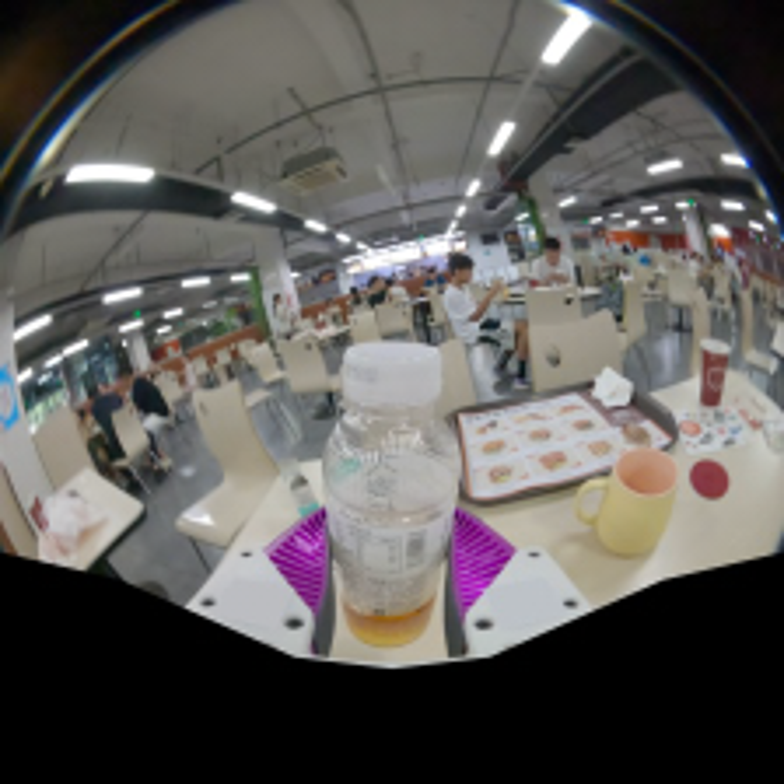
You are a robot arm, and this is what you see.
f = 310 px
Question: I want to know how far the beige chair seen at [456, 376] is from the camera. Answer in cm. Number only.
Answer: 79.2

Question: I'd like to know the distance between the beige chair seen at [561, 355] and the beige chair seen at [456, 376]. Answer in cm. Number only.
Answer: 29.9

